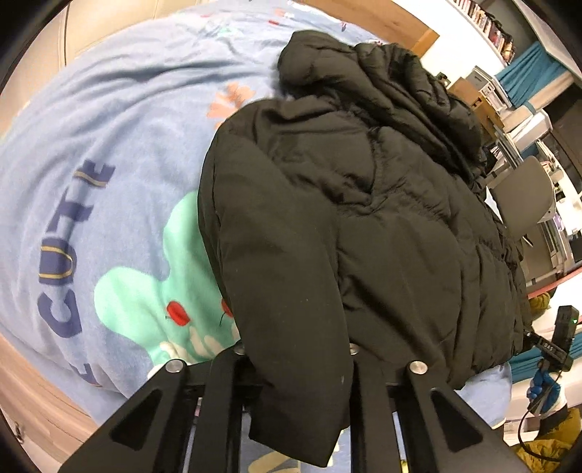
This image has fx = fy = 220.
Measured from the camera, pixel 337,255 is 5.2 inches away.
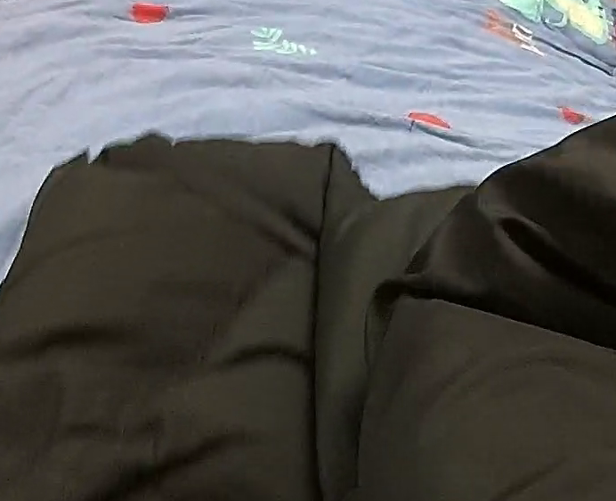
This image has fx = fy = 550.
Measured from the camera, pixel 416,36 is 28.0 inches away.
